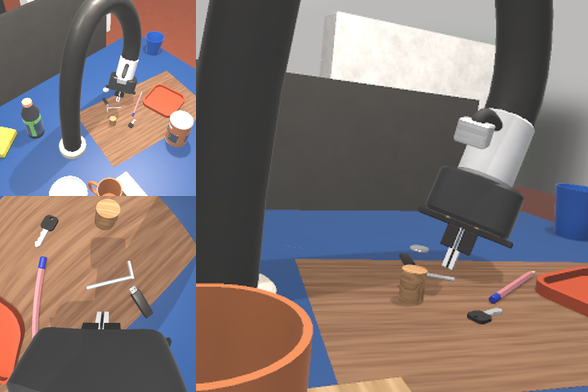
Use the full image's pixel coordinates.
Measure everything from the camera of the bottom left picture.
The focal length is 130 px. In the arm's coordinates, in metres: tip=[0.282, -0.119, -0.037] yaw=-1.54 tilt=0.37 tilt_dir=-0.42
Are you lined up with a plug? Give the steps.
Plug: at (140, 301)
Spot straight below the gripper: (102, 314)
Gap right in the image ≈ 0.041 m
Gap up in the image ≈ 0.014 m
Image right, in the arm's axes = (cos(yaw), sin(yaw)) = (cos(-1.54), sin(-1.54)) = (0.031, -1.000)
Image up, in the arm's axes = (-sin(yaw), cos(yaw)) = (1.000, 0.031)
Move = gap right × image right + gap up × image up = 0.041 × (0.031, -1.000) + 0.014 × (1.000, 0.031) = (0.015, -0.041) m
New position = tip + move = (0.282, -0.119) + (0.015, -0.041) = (0.297, -0.160) m
Distance to move = √(0.015² + (-0.041)²) = 0.044 m
Lined up (within 0.02 m)? 0.044 ≥ 0.02, so no
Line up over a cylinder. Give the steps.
Cylinder: at (106, 214)
Spot straight below the gripper: (102, 314)
Gap right in the image ≈ 0.000 m
Gap up in the image ≈ 0.100 m
Image right, in the arm's axes = (cos(yaw), sin(yaw)) = (cos(-1.54), sin(-1.54)) = (0.031, -1.000)
Image up, in the arm's axes = (-sin(yaw), cos(yaw)) = (1.000, 0.031)
Move = gap right × image right + gap up × image up = 0.000 × (0.031, -1.000) + 0.100 × (1.000, 0.031) = (0.100, 0.003) m
New position = tip + move = (0.282, -0.119) + (0.100, 0.003) = (0.382, -0.116) m
Distance to move = √(0.100² + 0.003²) = 0.100 m
Lined up before moving (within 0.02 m)? 0.100 ≥ 0.02, so no
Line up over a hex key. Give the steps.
Hex key: at (115, 280)
Spot straight below the gripper: (102, 314)
Gap right in the image ≈ 0.013 m
Gap up in the image ≈ 0.038 m
Image right, in the arm's axes = (cos(yaw), sin(yaw)) = (cos(-1.54), sin(-1.54)) = (0.031, -1.000)
Image up, in the arm's axes = (-sin(yaw), cos(yaw)) = (1.000, 0.031)
Move = gap right × image right + gap up × image up = 0.013 × (0.031, -1.000) + 0.038 × (1.000, 0.031) = (0.038, -0.012) m
New position = tip + move = (0.282, -0.119) + (0.038, -0.012) = (0.320, -0.131) m
Distance to move = √(0.038² + (-0.012)²) = 0.040 m
Lined up before moving (within 0.02 m)? 0.040 ≥ 0.02, so no
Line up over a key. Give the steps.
Key: at (46, 228)
Spot straight below the gripper: (102, 314)
Gap right in the image ≈ -0.065 m
Gap up in the image ≈ 0.098 m
Image right, in the arm's axes = (cos(yaw), sin(yaw)) = (cos(-1.54), sin(-1.54)) = (0.031, -1.000)
Image up, in the arm's axes = (-sin(yaw), cos(yaw)) = (1.000, 0.031)
Move = gap right × image right + gap up × image up = -0.065 × (0.031, -1.000) + 0.098 × (1.000, 0.031) = (0.096, 0.068) m
New position = tip + move = (0.282, -0.119) + (0.096, 0.068) = (0.378, -0.051) m
Distance to move = √(0.096² + 0.068²) = 0.118 m
Lined up before moving (within 0.02 m)? 0.118 ≥ 0.02, so no
